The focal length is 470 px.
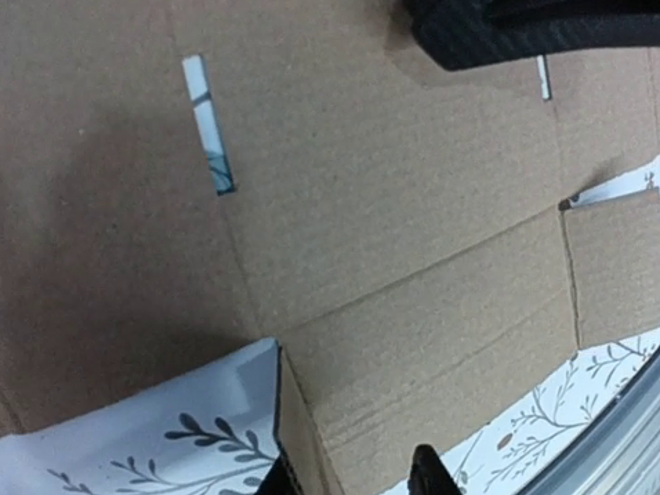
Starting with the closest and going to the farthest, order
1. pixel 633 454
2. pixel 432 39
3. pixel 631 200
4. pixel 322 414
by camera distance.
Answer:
pixel 432 39, pixel 322 414, pixel 631 200, pixel 633 454

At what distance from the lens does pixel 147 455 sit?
10.3 centimetres

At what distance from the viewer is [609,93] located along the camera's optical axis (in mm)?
149

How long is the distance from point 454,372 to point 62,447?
112 mm

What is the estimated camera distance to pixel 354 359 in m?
0.121

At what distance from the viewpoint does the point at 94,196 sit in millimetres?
87

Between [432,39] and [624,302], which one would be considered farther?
[624,302]

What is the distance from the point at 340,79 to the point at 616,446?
25.3 centimetres

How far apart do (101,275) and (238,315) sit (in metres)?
0.032

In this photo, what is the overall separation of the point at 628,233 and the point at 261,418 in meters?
0.137

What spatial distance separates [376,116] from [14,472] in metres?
0.126

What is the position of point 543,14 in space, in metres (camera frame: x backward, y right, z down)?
(-0.083, 0.045, -0.049)

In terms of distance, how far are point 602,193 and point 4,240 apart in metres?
0.187

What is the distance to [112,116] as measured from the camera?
85 millimetres

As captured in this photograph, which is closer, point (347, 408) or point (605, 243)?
point (347, 408)

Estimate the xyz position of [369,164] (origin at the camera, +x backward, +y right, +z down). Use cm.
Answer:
(-11.2, 0.9, -2.0)

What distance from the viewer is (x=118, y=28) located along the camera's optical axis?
0.081m

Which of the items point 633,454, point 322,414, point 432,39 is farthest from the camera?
point 633,454

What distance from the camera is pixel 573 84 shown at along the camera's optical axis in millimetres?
139

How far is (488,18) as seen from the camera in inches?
3.43

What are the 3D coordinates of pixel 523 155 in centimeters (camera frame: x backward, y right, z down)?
(-13.4, 5.9, -2.8)

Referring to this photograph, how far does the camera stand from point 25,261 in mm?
83
